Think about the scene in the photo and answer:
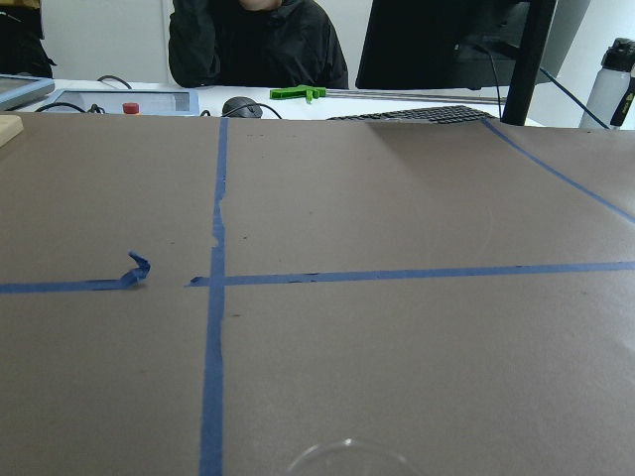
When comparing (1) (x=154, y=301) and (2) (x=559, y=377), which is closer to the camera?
(2) (x=559, y=377)

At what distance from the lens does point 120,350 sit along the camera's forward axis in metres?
0.251

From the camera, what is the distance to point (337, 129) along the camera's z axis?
647 millimetres

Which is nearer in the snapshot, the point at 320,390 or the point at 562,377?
the point at 320,390

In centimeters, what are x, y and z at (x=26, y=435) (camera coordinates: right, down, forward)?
(-12.9, 8.8, 20.2)

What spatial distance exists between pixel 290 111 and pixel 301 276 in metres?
0.841

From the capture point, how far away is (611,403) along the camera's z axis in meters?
0.246

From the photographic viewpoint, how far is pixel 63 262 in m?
0.319

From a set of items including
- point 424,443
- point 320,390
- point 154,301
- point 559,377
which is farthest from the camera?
point 154,301

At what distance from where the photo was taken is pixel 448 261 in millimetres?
362

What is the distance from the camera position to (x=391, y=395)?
0.239m

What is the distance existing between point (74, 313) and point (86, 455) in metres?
0.102

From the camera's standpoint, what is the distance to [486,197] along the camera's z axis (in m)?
0.477

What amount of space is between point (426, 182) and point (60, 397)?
39.3cm

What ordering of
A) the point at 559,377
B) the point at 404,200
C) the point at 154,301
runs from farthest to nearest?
the point at 404,200 > the point at 154,301 > the point at 559,377

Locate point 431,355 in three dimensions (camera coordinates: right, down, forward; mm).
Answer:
(65, 69, 267)

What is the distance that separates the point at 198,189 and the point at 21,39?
4.250 feet

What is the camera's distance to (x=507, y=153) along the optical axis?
24.36 inches

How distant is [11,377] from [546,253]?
38.3cm

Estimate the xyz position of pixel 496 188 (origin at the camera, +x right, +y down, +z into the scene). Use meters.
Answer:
(0.194, -0.052, 0.501)

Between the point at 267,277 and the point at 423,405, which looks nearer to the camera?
the point at 423,405

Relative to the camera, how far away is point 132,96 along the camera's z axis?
0.989 m

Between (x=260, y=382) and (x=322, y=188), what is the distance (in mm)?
259
